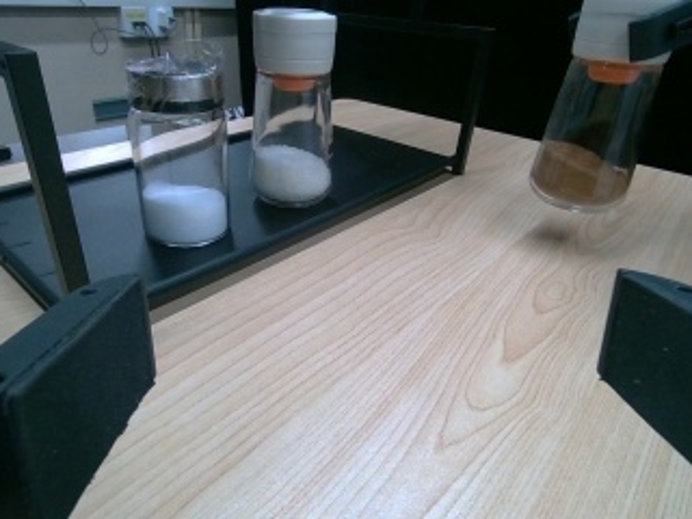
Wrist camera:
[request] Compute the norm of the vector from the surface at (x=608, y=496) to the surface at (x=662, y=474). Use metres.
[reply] Around 0.033 m.
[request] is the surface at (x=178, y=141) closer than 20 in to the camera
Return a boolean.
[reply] true
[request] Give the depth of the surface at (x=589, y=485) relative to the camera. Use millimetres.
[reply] Approximately 209 mm.
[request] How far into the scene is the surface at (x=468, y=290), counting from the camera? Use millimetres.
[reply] Close to 339 mm.
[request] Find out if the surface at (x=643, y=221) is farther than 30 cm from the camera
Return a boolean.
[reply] true
